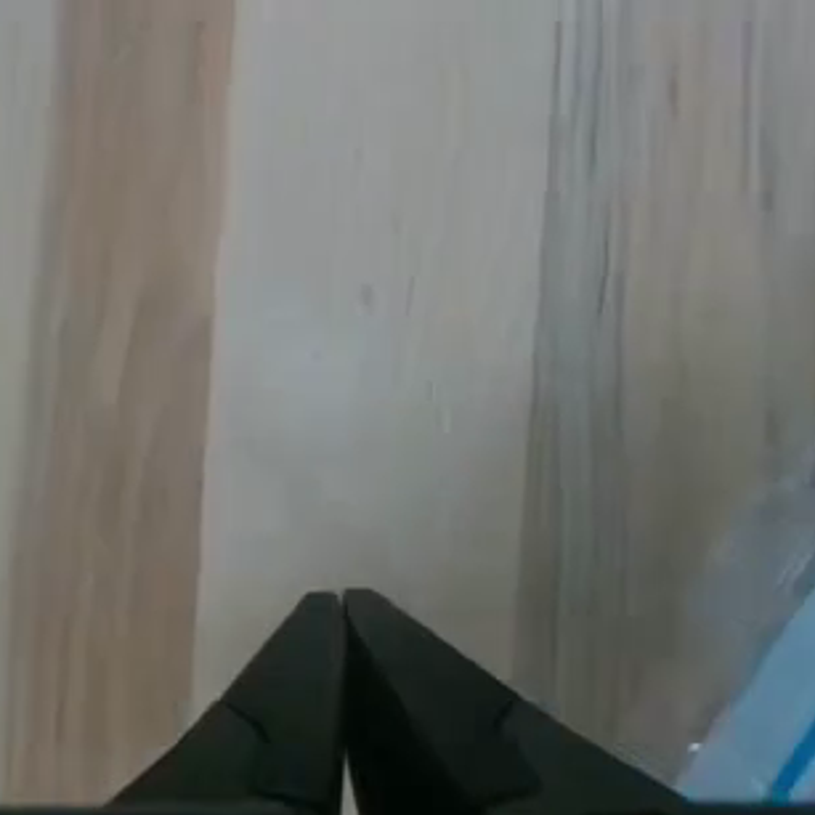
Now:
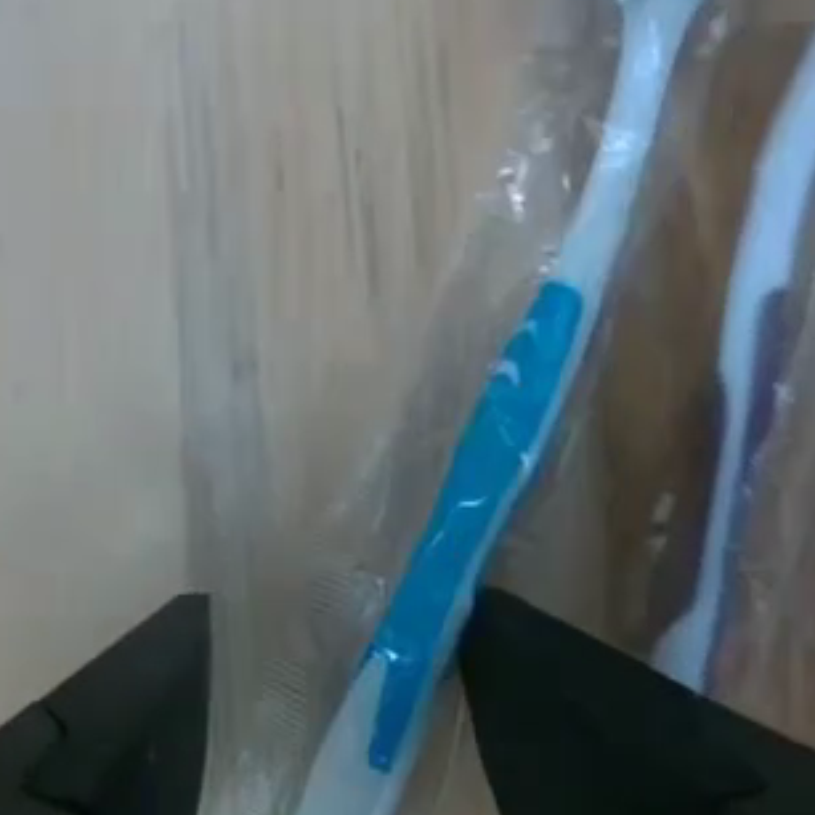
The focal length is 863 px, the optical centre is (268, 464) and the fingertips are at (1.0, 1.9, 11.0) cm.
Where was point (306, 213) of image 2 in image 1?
[698, 131]
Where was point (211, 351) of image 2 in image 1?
[574, 277]
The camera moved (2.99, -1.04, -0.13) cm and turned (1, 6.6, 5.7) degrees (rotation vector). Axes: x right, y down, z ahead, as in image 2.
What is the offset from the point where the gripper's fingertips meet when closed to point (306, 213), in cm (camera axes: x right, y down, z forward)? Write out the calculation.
Match in image 1: (698, 131)
Lens distortion: small
Corrected for the turn = (698, 131) rotated by (-1, -6.6, -5.7) degrees = (546, 129)
Shift in x = 546 - 306 = 240 px
Pixels from centre = 546 - 268 = 278 px
Depth = (focal length * move right - pixels from centre * move ahead) / shift = (863 * 2.99 - 278 * (-0.13)) / 240 = (2580.37 - (-36.14)) / 240 = 2616.51 / 240 = 10.9 cm
Right of the camera = (x - centre x) * depth / focal length = (306 - 268) * 10.9 / 863 = 0.5 cm
Down from the camera = (y - centre y) * depth / focal length = (213 - 464) * 10.9 / 863 = -3.2 cm
Offset = (right, down, depth) - fingertips = (0.5, -3.2, 10.9) - (1.0, 1.9, 11.0) = (-0.5, -5.1, -0.1) cm
Would closing now pinch that exact spot? no
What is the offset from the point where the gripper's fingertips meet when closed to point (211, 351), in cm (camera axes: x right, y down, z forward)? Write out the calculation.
Match in image 1: (574, 277)
Lens distortion: small
Corrected for the turn = (574, 277) rotated by (-1, -6.6, -5.7) degrees = (447, 275)
Shift in x = 447 - 211 = 236 px
Pixels from centre = 447 - 268 = 179 px
Depth = (focal length * move right - pixels from centre * move ahead) / shift = (863 * 2.99 - 179 * (-0.13)) / 236 = (2580.37 - (-23.27)) / 236 = 2603.64 / 236 = 11.0 cm
Right of the camera = (x - centre x) * depth / focal length = (211 - 268) * 11.0 / 863 = -0.7 cm
Down from the camera = (y - centre y) * depth / focal length = (351 - 464) * 11.0 / 863 = -1.4 cm
Offset = (right, down, depth) - fingertips = (-0.7, -1.4, 11.0) - (1.0, 1.9, 11.0) = (-1.7, -3.3, 0.0) cm
Would closing now pinch that exact spot? no
